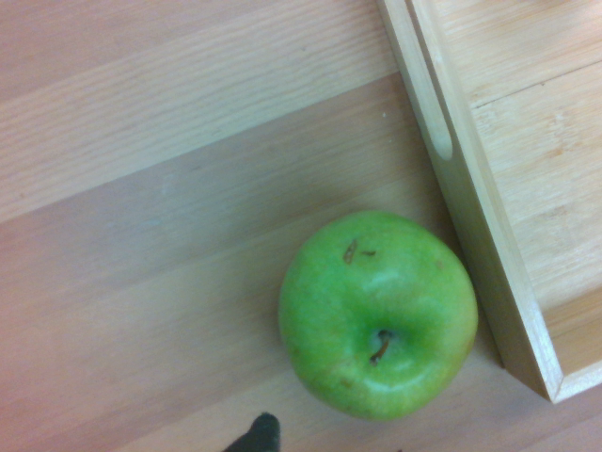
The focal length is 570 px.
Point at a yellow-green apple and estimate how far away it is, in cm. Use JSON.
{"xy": [378, 314], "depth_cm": 17.9}
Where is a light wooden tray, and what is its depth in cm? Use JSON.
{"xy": [499, 141], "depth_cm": 24.6}
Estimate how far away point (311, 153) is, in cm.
24.0
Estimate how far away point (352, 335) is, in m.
0.179
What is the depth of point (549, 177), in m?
0.249
